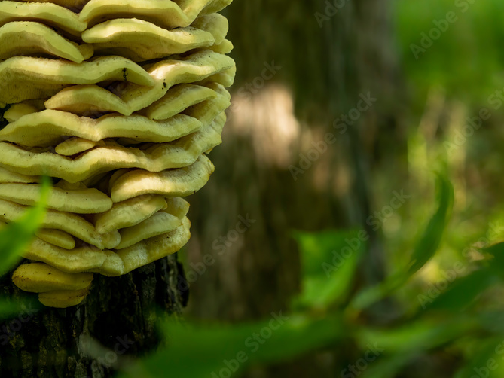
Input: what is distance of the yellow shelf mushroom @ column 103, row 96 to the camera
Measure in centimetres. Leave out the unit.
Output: 84.1
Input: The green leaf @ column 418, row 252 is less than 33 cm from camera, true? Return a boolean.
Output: false
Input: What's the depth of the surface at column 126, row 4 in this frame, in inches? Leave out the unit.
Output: 32.9
